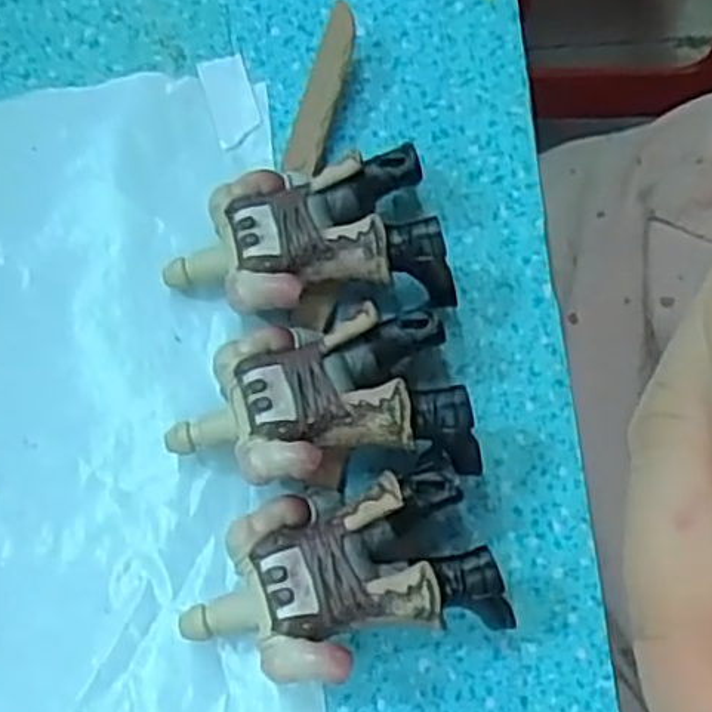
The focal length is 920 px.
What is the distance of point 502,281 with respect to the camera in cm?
21.4

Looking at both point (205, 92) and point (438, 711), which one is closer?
point (438, 711)

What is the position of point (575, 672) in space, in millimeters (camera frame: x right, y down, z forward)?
(44, 64, 184)

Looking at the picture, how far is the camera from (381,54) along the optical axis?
0.764 ft

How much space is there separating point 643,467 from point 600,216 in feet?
0.927

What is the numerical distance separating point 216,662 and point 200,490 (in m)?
0.035

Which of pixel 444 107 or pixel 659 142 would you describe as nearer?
pixel 444 107

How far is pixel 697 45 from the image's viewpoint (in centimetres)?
113.2

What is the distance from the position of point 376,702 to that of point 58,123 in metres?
0.150

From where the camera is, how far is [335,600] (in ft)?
0.558

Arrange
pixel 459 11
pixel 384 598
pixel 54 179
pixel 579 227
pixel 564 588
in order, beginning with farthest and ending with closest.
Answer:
pixel 579 227
pixel 459 11
pixel 54 179
pixel 564 588
pixel 384 598

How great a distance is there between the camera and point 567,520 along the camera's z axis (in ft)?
0.639

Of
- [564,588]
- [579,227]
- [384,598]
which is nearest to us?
[384,598]

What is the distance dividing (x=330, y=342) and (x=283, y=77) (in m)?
0.080

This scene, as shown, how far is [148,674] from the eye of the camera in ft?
0.590

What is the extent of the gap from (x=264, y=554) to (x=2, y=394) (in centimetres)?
7.0

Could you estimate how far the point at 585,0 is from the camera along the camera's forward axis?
1.120 meters

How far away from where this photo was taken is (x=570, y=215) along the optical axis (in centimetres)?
39.7

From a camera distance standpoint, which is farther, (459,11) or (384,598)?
(459,11)

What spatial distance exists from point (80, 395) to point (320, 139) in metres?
0.080

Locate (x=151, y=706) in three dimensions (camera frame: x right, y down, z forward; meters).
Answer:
(-0.040, 0.069, 0.178)

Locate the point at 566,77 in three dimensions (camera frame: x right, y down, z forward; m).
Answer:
(0.207, -0.273, 0.925)

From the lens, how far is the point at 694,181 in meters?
0.361
